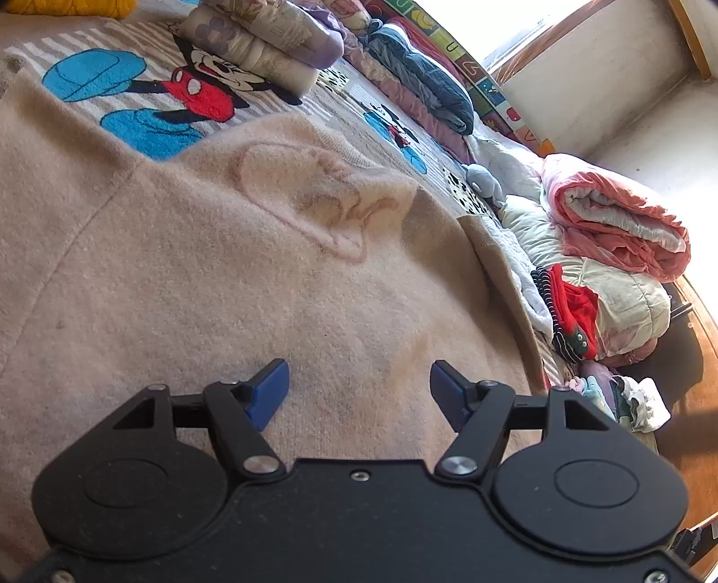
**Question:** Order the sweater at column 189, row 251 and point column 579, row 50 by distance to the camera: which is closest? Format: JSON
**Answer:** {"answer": "sweater at column 189, row 251"}

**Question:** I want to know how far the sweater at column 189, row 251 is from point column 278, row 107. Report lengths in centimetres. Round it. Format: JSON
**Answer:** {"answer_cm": 27}

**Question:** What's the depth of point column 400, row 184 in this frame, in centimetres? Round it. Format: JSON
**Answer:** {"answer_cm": 33}

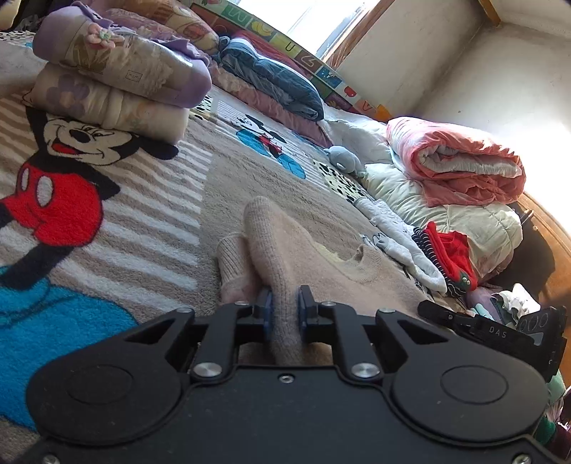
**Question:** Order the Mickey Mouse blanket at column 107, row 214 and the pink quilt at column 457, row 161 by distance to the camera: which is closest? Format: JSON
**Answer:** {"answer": "Mickey Mouse blanket"}

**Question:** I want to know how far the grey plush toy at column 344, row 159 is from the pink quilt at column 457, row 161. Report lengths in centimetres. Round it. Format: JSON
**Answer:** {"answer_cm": 44}

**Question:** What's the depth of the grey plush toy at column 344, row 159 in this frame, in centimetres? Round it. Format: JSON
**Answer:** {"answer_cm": 98}

